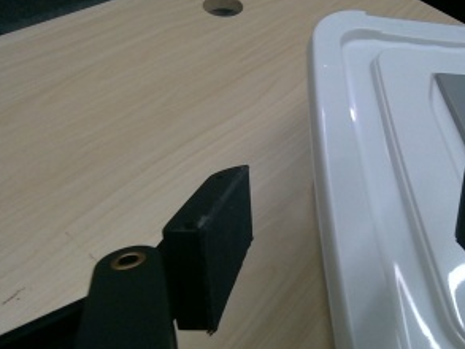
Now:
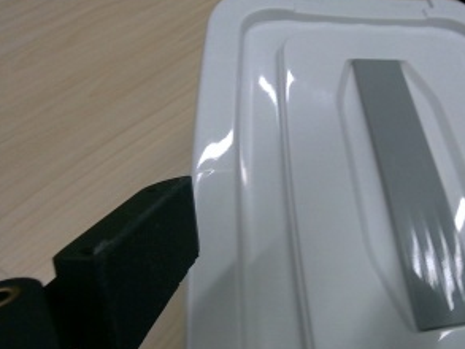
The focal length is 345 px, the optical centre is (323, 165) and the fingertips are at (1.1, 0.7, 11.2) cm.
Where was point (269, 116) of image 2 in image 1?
[372, 112]
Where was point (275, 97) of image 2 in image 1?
[375, 99]
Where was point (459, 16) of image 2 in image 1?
out of view
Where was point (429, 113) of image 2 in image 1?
out of view
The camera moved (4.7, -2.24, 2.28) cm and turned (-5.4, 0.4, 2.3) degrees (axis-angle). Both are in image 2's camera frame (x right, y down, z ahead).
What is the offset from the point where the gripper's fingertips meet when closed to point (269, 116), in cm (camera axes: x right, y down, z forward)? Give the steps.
Match in image 1: (372, 112)
Lens distortion: small
With the camera's turn undone = (372, 112) rotated by (5.4, -0.4, -2.3) degrees = (368, 76)
Parallax in x = 368 - 269 = 99 px
Pixels from centre = 368 - 323 = 45 px
Depth = (focal length * move right - pixels from centre * move ahead) / parallax = (345 * 4.7 - 45 * 2.28) / 99 = (1621.5 - 102.6) / 99 = 1518.9 / 99 = 15.3 cm
Right of the camera = (x - centre x) * depth / focal length = (269 - 323) * 15.3 / 345 = -2.4 cm
Down from the camera = (y - centre y) * depth / focal length = (116 - 165) * 15.3 / 345 = -2.2 cm
From the fingertips = (right, down, depth) - fingertips = (-2.4, -2.2, 15.3) - (1.1, 0.7, 11.2) = (-3.5, -2.9, 4.1) cm
Between the fingers? no
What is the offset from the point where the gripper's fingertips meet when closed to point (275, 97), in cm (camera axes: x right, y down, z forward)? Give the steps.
Match in image 1: (375, 99)
Lens distortion: small
With the camera's turn undone = (375, 99) rotated by (5.4, -0.4, -2.3) degrees = (370, 63)
Parallax in x = 370 - 275 = 95 px
Pixels from centre = 370 - 323 = 47 px
Depth = (focal length * move right - pixels from centre * move ahead) / parallax = (345 * 4.7 - 47 * 2.28) / 95 = (1621.5 - 107.16) / 95 = 1514.34 / 95 = 15.9 cm
Right of the camera = (x - centre x) * depth / focal length = (275 - 323) * 15.9 / 345 = -2.2 cm
Down from the camera = (y - centre y) * depth / focal length = (97 - 165) * 15.9 / 345 = -3.1 cm
From the fingertips = (right, down, depth) - fingertips = (-2.2, -3.1, 15.9) - (1.1, 0.7, 11.2) = (-3.3, -3.8, 4.7) cm
Between the fingers? no
